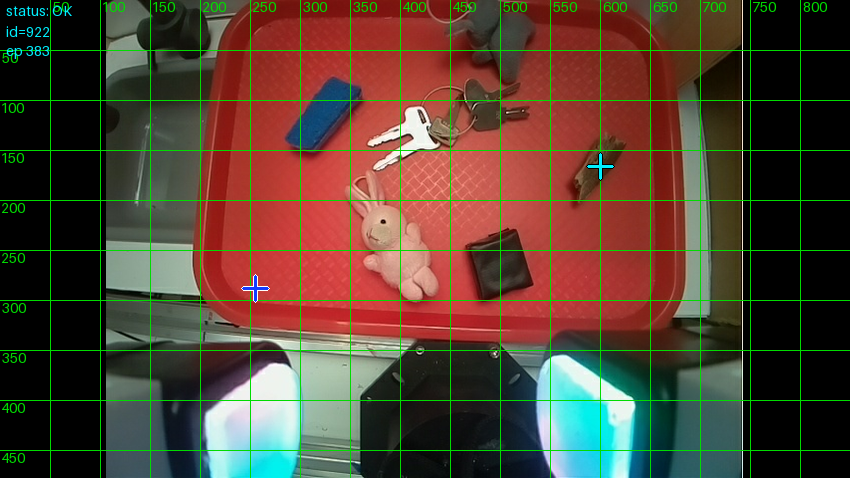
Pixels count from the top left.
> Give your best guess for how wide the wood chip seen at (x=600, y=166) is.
2.4 cm
